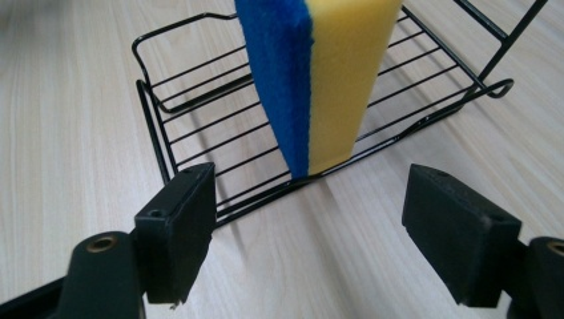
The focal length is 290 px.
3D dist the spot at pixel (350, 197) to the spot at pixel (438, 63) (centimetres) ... 13.6
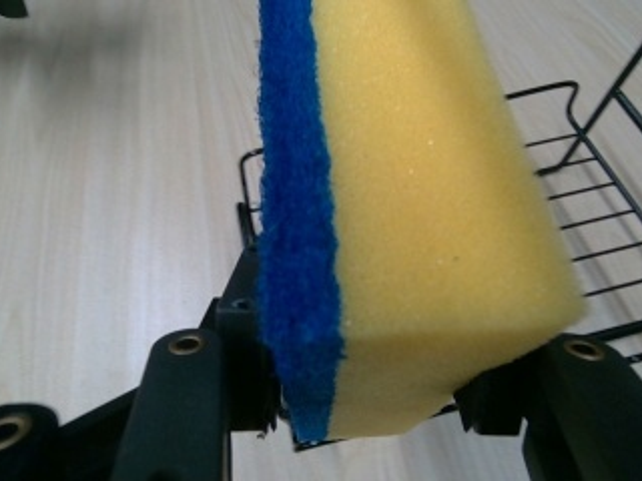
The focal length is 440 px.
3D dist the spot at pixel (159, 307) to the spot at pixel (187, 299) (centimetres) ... 1.7
